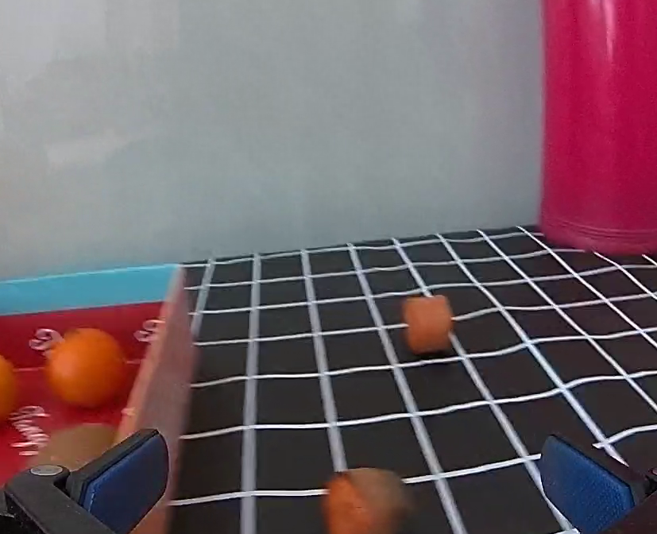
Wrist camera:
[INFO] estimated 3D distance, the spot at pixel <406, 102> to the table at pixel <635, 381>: 325 millimeters
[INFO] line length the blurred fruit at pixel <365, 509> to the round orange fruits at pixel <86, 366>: 165 millimeters
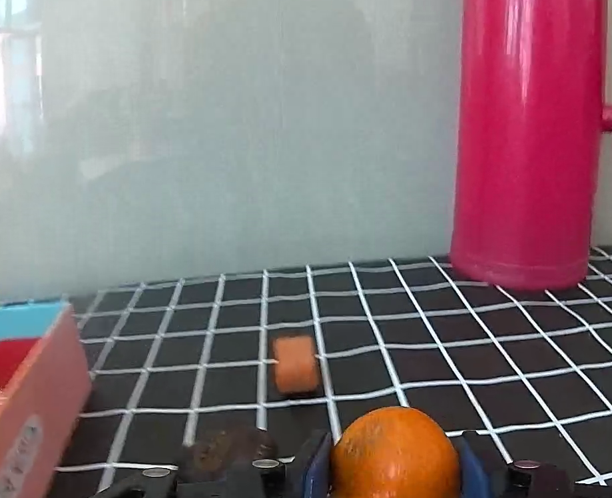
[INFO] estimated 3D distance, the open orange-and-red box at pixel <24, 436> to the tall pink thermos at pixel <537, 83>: 411 millimeters
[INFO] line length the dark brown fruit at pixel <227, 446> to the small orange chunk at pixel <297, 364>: 79 millimeters
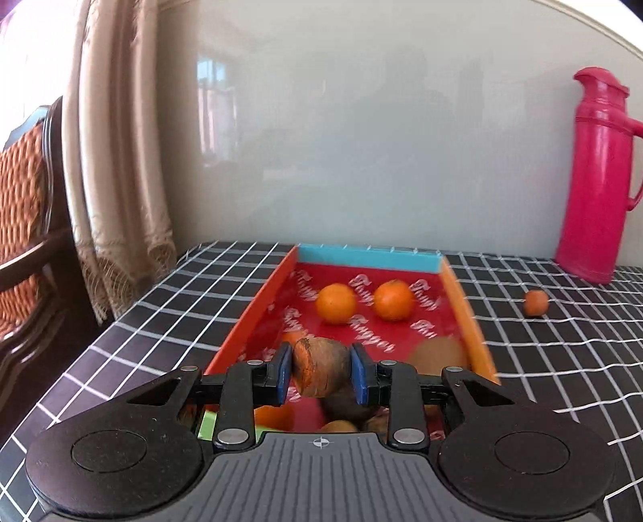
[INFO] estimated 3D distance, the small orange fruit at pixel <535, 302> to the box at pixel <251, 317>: 313 millimeters
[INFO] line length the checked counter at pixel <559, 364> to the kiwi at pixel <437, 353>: 166 millimeters
